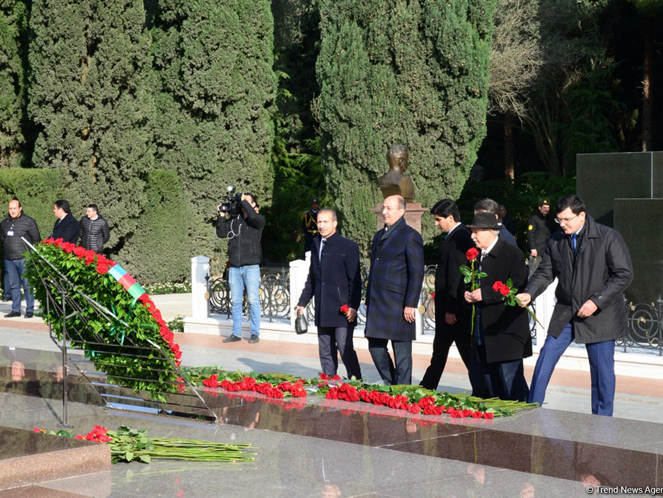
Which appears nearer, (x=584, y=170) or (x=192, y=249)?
(x=584, y=170)

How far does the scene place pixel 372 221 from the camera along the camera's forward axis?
19.5 metres

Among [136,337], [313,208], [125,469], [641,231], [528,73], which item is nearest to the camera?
[125,469]

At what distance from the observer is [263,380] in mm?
7003

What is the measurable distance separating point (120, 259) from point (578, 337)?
15.7 metres

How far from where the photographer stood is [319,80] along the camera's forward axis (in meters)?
19.8

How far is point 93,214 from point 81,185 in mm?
5468

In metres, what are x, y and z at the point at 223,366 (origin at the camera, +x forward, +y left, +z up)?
(10.20, 1.22, -1.32)

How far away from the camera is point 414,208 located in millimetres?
13721

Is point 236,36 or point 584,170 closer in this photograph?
point 584,170

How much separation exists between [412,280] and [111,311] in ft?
8.03

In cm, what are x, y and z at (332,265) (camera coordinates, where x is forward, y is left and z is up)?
(790, -1, -15)

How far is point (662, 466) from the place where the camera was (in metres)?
4.55

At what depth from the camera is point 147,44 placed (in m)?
20.4

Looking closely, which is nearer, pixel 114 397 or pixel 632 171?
pixel 114 397

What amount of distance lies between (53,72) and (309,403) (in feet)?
50.4

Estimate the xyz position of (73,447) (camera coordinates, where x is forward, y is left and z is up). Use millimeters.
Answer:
(4721, 1342, -1034)

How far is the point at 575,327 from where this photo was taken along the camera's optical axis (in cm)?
641

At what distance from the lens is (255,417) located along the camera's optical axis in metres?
5.99

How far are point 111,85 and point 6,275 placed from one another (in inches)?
197

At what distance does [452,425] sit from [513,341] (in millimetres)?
1088

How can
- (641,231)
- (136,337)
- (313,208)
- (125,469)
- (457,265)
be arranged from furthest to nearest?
(313,208) → (641,231) → (457,265) → (136,337) → (125,469)

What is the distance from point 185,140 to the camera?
21823 mm
